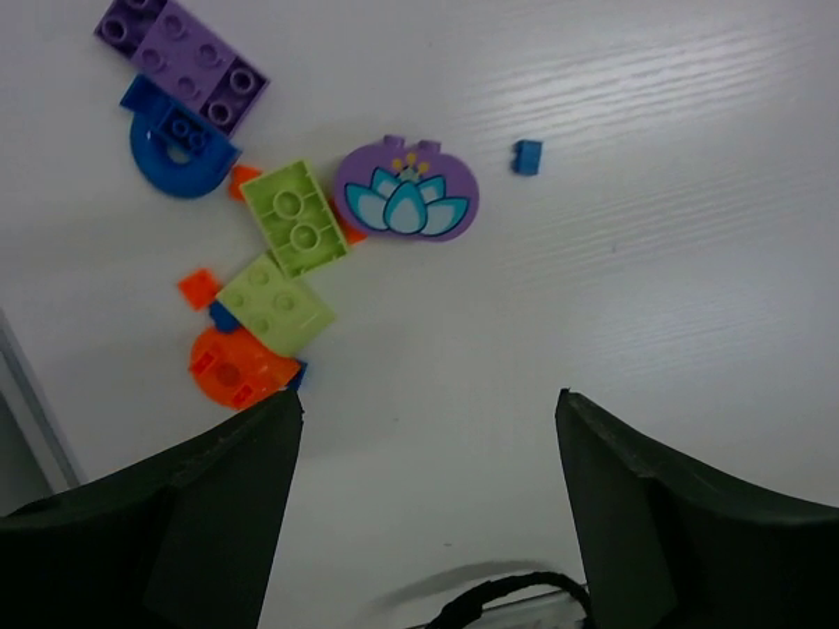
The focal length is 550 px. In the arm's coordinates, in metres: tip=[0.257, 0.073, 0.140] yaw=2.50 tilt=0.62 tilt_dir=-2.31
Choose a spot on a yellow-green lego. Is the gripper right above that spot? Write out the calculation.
Yellow-green lego: at (280, 310)
Going straight down, the gripper lands at: (418, 305)
Error right in the image ≈ -0.064 m
Error up in the image ≈ 0.004 m
Image right, in the arm's axes = (cos(yaw), sin(yaw)) = (cos(2.50), sin(2.50)) = (-0.801, 0.598)
Image up, in the arm's axes = (-sin(yaw), cos(yaw)) = (-0.598, -0.801)
Move = error right × image right + error up × image up = -0.064 × (-0.801, 0.598) + 0.004 × (-0.598, -0.801) = (0.049, -0.041) m
Goal = tip + move = (0.257, 0.073) + (0.049, -0.041) = (0.306, 0.032) m
Distance to move = √(0.049² + (-0.041)²) = 0.064 m
Lined up (within 0.02 m)? 0.064 ≥ 0.02, so no
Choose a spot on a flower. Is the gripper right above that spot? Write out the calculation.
Flower: at (404, 205)
Going straight down, the gripper lands at: (418, 305)
Error right in the image ≈ -0.005 m
Error up in the image ≈ 0.050 m
Image right, in the arm's axes = (cos(yaw), sin(yaw)) = (cos(2.50), sin(2.50)) = (-0.801, 0.598)
Image up, in the arm's axes = (-sin(yaw), cos(yaw)) = (-0.598, -0.801)
Move = error right × image right + error up × image up = -0.005 × (-0.801, 0.598) + 0.050 × (-0.598, -0.801) = (-0.026, -0.043) m
Goal = tip + move = (0.257, 0.073) + (-0.026, -0.043) = (0.231, 0.030) m
Distance to move = √((-0.026)² + (-0.043)²) = 0.050 m
Lined up (within 0.02 m)? 0.050 ≥ 0.02, so no
